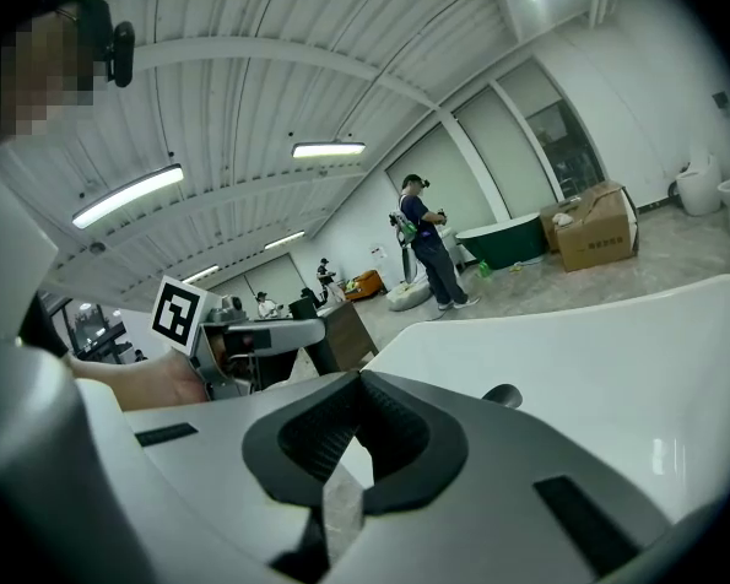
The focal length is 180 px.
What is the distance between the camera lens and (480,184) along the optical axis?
2.401 meters

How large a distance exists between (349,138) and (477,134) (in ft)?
6.675

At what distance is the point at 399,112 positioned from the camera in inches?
85.09

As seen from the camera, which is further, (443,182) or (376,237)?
(376,237)

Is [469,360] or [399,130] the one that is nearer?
[469,360]

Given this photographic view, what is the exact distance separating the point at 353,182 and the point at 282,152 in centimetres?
207.2

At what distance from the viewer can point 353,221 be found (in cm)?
457.6

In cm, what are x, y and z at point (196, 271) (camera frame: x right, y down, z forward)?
(-374.8, -41.3, 330.3)

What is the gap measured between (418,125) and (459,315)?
319.3 centimetres

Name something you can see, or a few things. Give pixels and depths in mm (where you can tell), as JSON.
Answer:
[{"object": "person", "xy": [430, 258], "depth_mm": 1915}, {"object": "black knob", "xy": [502, 395]}, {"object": "green bathtub", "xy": [502, 242], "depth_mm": 2112}]

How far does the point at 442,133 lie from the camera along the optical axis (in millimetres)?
2365

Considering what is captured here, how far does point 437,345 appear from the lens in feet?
2.977

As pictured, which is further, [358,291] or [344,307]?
[358,291]

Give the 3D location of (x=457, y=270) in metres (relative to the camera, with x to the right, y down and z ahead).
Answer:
(1.552, -0.354, 2.933)

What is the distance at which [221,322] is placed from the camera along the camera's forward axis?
17.1 cm

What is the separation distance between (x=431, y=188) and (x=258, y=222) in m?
3.611

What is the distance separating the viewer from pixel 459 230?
3074 mm

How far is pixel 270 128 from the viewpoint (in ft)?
4.992
